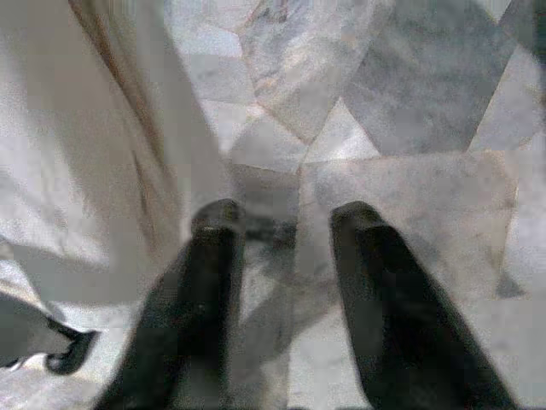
the spot at pixel 519,307 depth from viewpoint ... 0.661 meters
measured depth of the spot at pixel 102,370 ... 0.644 meters
spatial distance the spot at pixel 300,134 to the spot at pixel 262,87 ... 0.149 meters
range the spot at pixel 102,370 to the spot at pixel 426,160 ... 0.767 meters
estimated depth of the spot at pixel 300,134 ... 0.769 meters
the spot at pixel 426,160 depth value ... 0.743 meters
the spot at pixel 388,64 to the spot at pixel 322,196 dist ... 0.363 meters
